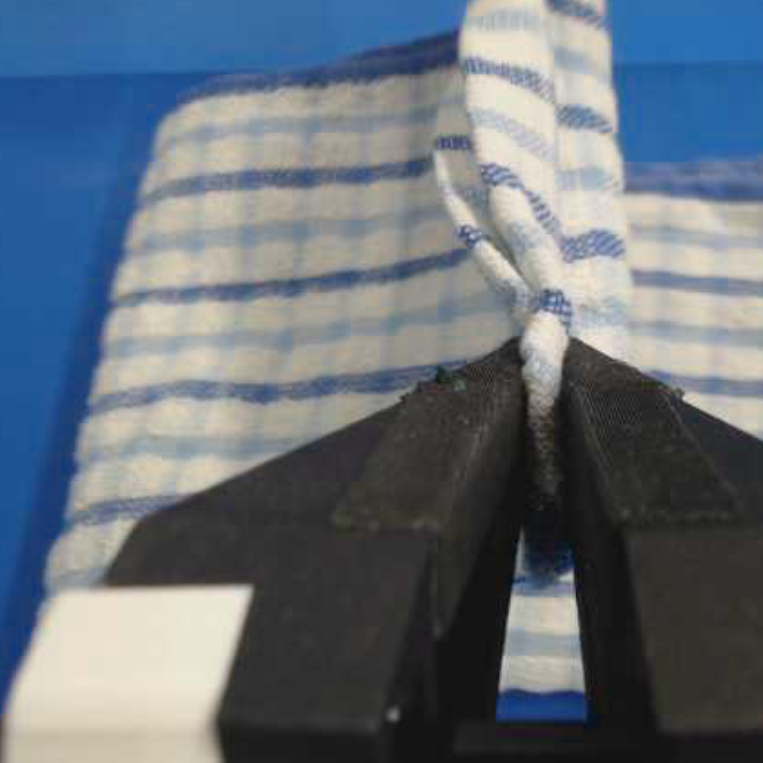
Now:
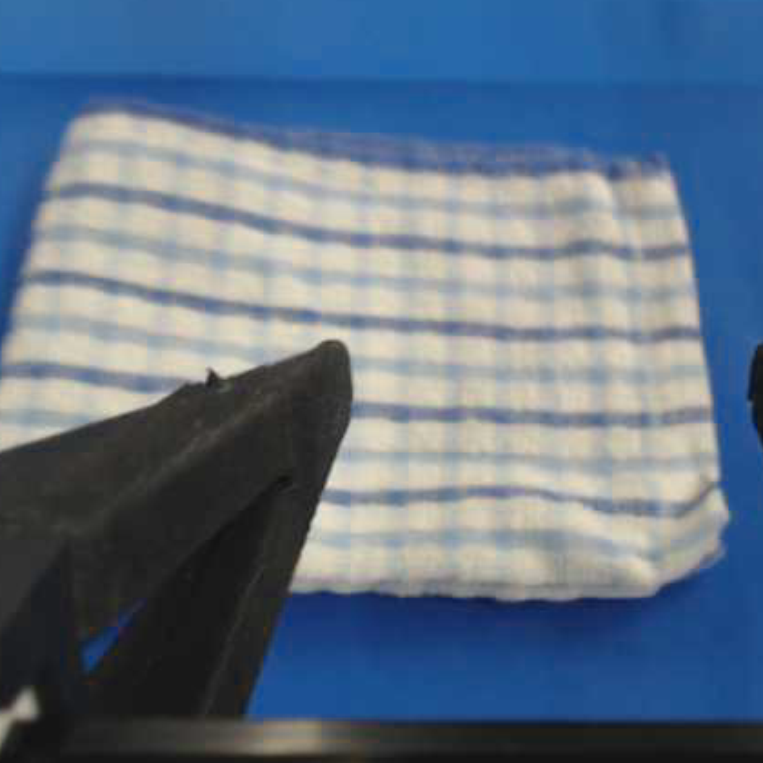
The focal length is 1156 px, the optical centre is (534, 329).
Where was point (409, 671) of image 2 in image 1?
out of view
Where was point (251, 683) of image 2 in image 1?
on the gripper
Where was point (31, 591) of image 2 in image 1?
on the gripper
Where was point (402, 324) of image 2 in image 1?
hidden
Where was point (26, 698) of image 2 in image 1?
on the gripper
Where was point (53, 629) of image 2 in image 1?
on the gripper
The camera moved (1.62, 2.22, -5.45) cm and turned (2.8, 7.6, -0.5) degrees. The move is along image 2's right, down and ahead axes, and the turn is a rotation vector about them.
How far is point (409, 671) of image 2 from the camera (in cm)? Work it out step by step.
Same point in image 1: out of view, so can't triangulate
Depth by eye ≈ 29.1 cm
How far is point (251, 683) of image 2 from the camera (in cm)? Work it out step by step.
Same point in image 1: it moves with the camera, so can't triangulate
Depth by eye ≈ 13.2 cm
